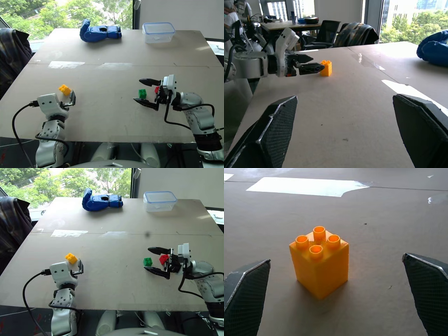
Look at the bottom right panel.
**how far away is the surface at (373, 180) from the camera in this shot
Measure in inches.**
~13.5 inches

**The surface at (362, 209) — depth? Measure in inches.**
~10.4 inches

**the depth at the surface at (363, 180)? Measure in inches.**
~13.6 inches

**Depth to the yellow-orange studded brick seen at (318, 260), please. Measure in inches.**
~5.2 inches

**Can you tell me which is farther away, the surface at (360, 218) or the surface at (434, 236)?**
the surface at (360, 218)

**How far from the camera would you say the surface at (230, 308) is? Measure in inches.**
~2.3 inches

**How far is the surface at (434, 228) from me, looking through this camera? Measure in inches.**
~8.7 inches

